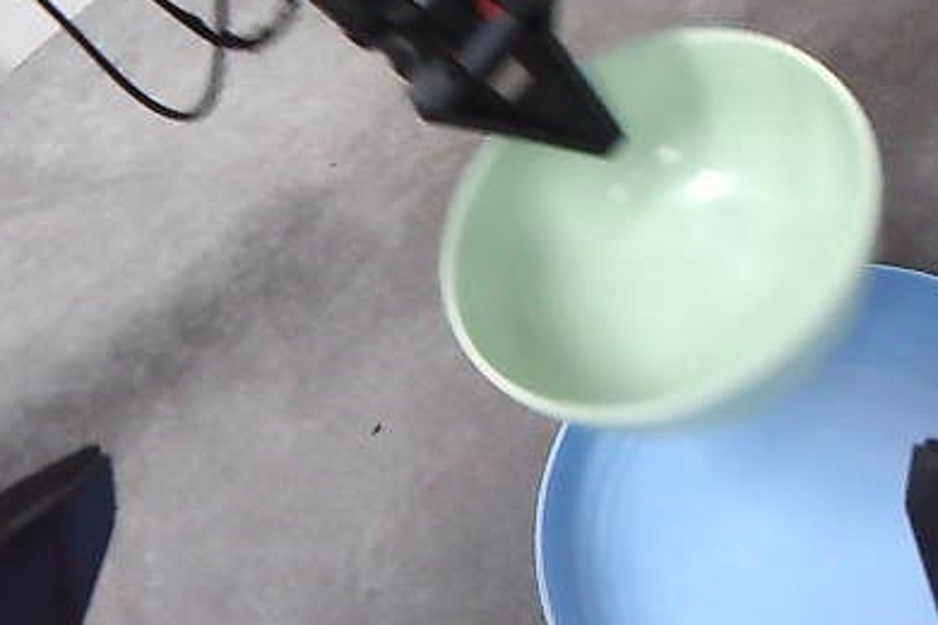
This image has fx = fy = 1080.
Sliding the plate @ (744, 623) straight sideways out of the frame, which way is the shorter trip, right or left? Right
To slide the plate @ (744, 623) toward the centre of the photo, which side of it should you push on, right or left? Right
